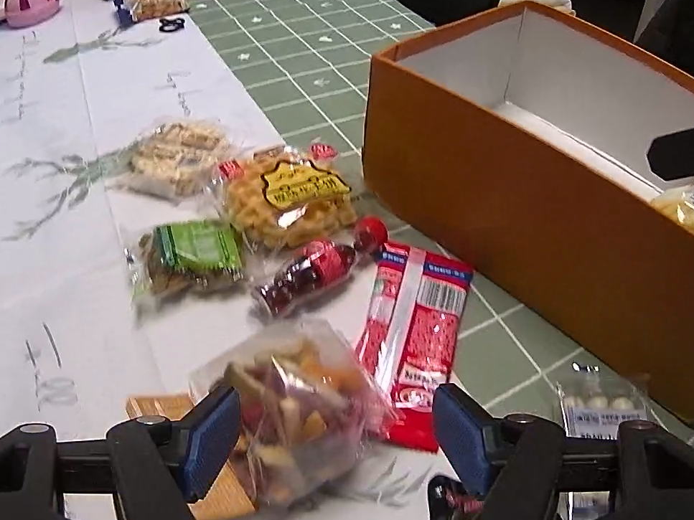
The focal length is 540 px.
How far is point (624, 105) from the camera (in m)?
0.409
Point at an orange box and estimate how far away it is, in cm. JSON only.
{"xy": [510, 125], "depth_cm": 27.4}
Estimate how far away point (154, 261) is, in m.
0.324
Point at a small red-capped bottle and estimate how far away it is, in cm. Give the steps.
Location: (323, 264)
Edge pixels: (310, 242), (334, 287)
Span in pixels = √((334 - 310)² + (287 - 242)²) = 51 px
Actual span ≈ 3.1 cm
Distance from the camera = focal length · actual span / span in pixels = 540 · 3.1 / 51 = 32.8 cm
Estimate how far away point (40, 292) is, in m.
0.334
